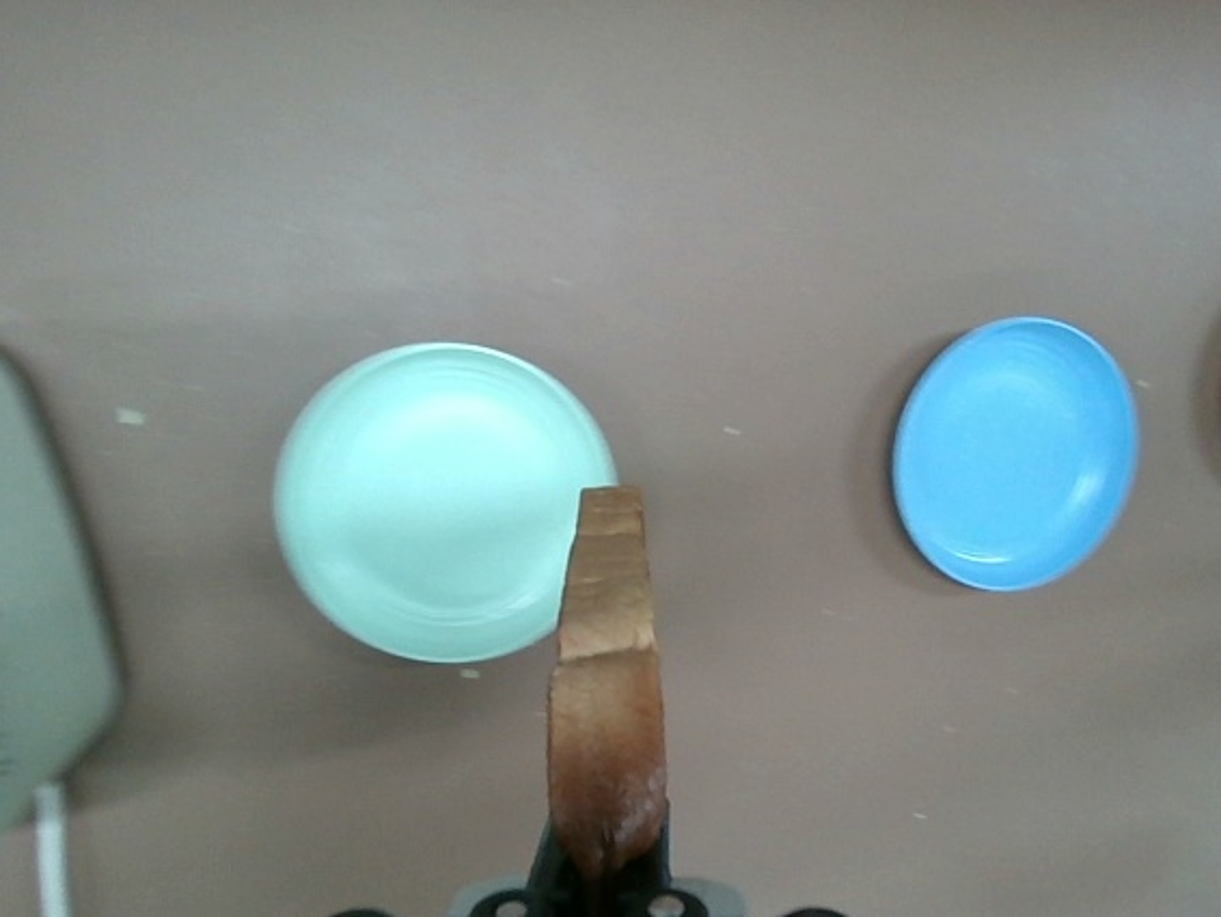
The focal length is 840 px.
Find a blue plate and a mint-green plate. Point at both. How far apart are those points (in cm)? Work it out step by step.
Blue plate: at (1014, 447), depth ≈ 62.5 cm
Mint-green plate: at (434, 473), depth ≈ 52.4 cm
Difference across the image ≈ 40.8 cm
Depth difference = 62.5 − 52.4 = 10.1 cm
Total distance = √(difference across the image² + depth difference²) = √(40.8² + 10.1²) = 42.0 cm
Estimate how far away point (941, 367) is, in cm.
58.6
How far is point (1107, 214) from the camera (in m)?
0.611
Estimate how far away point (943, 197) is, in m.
0.578
